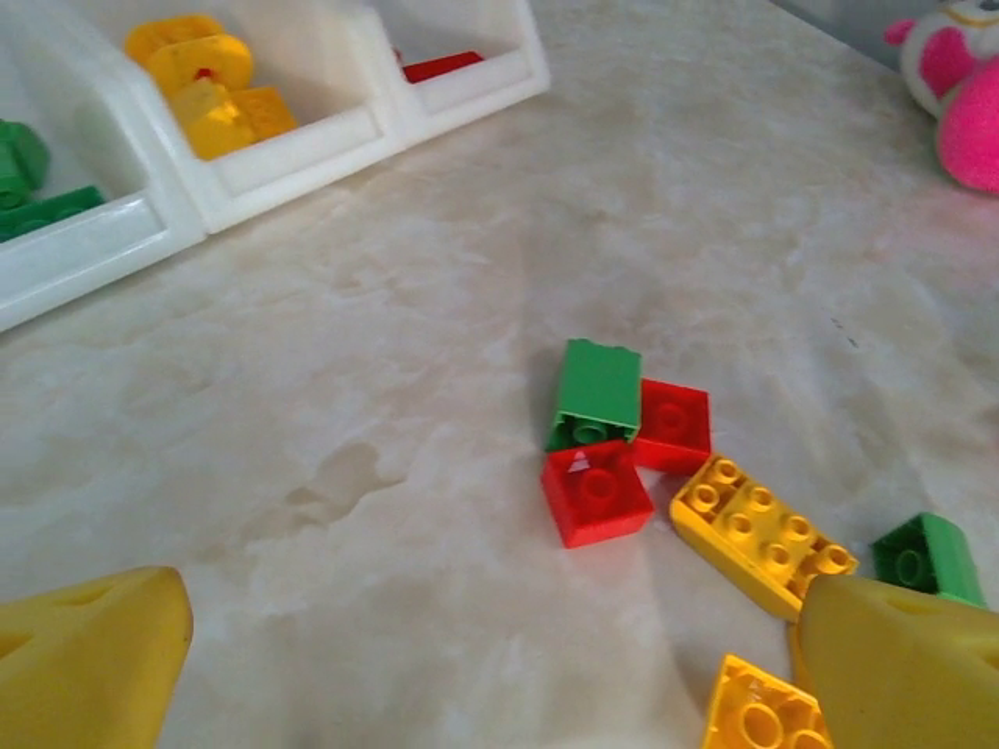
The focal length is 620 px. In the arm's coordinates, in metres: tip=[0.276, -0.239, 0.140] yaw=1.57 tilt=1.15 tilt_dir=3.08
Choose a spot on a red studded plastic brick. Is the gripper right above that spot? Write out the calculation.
Red studded plastic brick: at (598, 498)
Where the gripper would land: (433, 742)
Offset right in the picture: about 0.053 m
Offset up in the picture: about 0.076 m
Picture right, in the arm's axes = (cos(yaw), sin(yaw)) = (cos(1.57), sin(1.57)) = (0.001, 1.000)
Picture up, in the arm's axes = (-sin(yaw), cos(yaw)) = (-1.000, 0.001)
Move = offset right * picture right + offset up * picture up = 0.053 * (0.001, 1.000) + 0.076 * (-1.000, 0.001) = (-0.076, 0.053) m
New position = tip + move = (0.276, -0.239) + (-0.076, 0.053) = (0.200, -0.186) m
Length of the move = sqrt((-0.076)^2 + 0.053^2) = 0.093 m
Lined up (within 0.02 m)? 0.093 >= 0.02, so no
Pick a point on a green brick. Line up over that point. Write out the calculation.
Green brick: at (598, 409)
Where the gripper would land: (433, 742)
Offset right in the picture: about 0.054 m
Offset up in the picture: about 0.109 m
Picture right, in the arm's axes = (cos(yaw), sin(yaw)) = (cos(1.57), sin(1.57)) = (0.001, 1.000)
Picture up, in the arm's axes = (-sin(yaw), cos(yaw)) = (-1.000, 0.001)
Move = offset right * picture right + offset up * picture up = 0.054 * (0.001, 1.000) + 0.109 * (-1.000, 0.001) = (-0.109, 0.054) m
New position = tip + move = (0.276, -0.239) + (-0.109, 0.054) = (0.167, -0.185) m
Length of the move = sqrt((-0.109)^2 + 0.054^2) = 0.122 m
Already lined up (within 0.02 m)? 0.122 >= 0.02, so no
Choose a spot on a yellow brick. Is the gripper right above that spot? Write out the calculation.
Yellow brick: at (765, 546)
Where the gripper would land: (433, 742)
Offset right in the picture: about 0.115 m
Offset up in the picture: about 0.061 m
Picture right, in the arm's axes = (cos(yaw), sin(yaw)) = (cos(1.57), sin(1.57)) = (0.001, 1.000)
Picture up, in the arm's axes = (-sin(yaw), cos(yaw)) = (-1.000, 0.001)
Move = offset right * picture right + offset up * picture up = 0.115 * (0.001, 1.000) + 0.061 * (-1.000, 0.001) = (-0.061, 0.115) m
New position = tip + move = (0.276, -0.239) + (-0.061, 0.115) = (0.215, -0.124) m
Length of the move = sqrt((-0.061)^2 + 0.115^2) = 0.130 m
Lined up (within 0.02 m)? 0.130 >= 0.02, so no
